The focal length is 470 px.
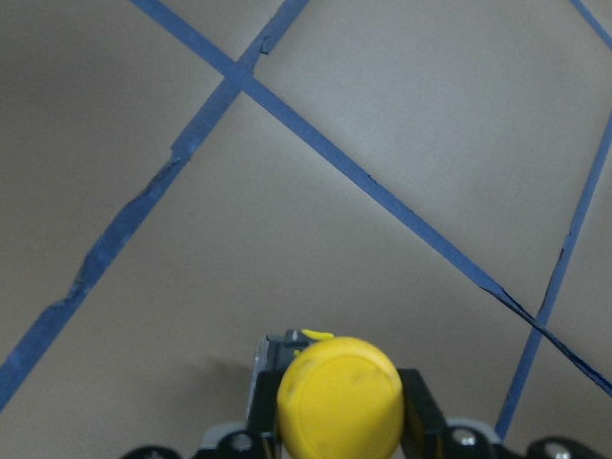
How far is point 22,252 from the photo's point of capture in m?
0.18

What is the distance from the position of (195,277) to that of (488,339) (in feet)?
0.59

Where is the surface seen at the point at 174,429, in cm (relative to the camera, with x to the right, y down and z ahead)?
(-5.6, 8.5, 20.1)

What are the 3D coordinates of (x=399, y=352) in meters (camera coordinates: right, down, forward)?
(0.050, 0.066, 0.254)

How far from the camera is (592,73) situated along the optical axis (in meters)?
0.35

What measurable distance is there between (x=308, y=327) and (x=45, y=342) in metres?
0.11

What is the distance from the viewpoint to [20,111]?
18.7 centimetres

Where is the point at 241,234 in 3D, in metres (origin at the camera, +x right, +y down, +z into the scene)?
(-0.031, 0.002, 0.222)

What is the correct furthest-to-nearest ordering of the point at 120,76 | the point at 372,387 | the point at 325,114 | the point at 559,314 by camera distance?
the point at 559,314
the point at 325,114
the point at 120,76
the point at 372,387

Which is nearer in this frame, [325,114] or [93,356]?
[93,356]

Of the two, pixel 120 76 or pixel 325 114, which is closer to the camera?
pixel 120 76

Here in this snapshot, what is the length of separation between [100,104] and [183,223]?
0.202 feet

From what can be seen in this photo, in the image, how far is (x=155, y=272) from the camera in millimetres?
204

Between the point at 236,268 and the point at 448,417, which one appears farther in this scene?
the point at 448,417

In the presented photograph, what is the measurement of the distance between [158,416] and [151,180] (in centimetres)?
10.1

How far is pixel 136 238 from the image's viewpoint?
7.95 inches

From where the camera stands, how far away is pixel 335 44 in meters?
0.26

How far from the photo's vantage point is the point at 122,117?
0.671 ft

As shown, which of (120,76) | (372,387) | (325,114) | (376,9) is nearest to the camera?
(372,387)

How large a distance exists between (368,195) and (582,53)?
0.742ft

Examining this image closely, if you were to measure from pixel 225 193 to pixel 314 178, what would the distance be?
4.8cm

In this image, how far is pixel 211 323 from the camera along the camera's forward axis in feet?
0.70

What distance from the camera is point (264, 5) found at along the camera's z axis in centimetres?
24.0
